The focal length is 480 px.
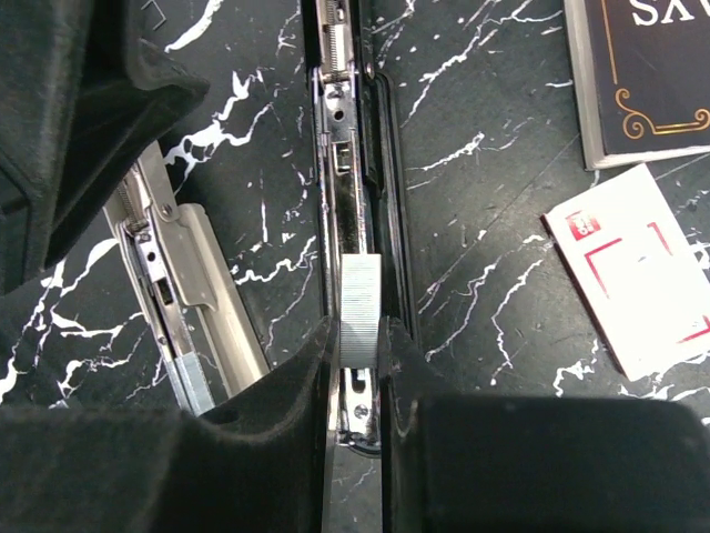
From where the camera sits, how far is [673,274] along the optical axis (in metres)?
0.16

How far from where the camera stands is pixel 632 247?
0.16 metres

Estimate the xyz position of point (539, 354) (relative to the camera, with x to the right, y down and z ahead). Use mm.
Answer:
(72, 35, 183)

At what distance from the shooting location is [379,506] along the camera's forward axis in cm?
20.2

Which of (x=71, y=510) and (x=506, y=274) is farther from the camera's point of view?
(x=506, y=274)

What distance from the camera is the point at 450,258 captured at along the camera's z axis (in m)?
0.19

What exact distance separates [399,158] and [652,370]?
4.86 inches

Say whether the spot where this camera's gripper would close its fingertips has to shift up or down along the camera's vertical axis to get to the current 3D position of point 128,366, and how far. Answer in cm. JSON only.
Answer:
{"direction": "down", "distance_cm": 2.9}

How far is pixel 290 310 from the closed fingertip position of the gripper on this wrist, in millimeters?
71

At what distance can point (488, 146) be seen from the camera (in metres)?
0.19

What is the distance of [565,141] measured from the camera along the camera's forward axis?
180 mm

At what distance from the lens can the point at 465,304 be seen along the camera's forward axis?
7.54 inches

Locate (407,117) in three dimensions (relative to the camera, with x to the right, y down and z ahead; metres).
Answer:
(0.022, -0.062, 0.198)

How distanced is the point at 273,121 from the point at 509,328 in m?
0.13

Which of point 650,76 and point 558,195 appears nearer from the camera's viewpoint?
point 650,76

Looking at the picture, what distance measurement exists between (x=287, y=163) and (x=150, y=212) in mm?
60

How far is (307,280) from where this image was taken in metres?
0.21

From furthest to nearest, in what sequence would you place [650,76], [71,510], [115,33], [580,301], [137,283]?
1. [137,283]
2. [580,301]
3. [650,76]
4. [115,33]
5. [71,510]

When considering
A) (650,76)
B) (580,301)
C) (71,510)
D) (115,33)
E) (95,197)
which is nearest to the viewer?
(71,510)

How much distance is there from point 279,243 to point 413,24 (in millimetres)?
108

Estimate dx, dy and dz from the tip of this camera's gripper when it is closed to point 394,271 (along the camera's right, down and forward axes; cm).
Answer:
(1.4, -1.7, 4.5)

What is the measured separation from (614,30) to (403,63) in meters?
0.08

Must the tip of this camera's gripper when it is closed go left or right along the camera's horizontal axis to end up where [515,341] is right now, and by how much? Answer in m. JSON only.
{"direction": "right", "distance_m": 0.061}

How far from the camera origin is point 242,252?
22.0cm

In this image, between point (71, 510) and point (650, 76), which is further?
point (650, 76)

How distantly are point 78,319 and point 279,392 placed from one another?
0.20m

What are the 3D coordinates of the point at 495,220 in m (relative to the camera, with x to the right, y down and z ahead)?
(0.056, -0.018, 0.188)
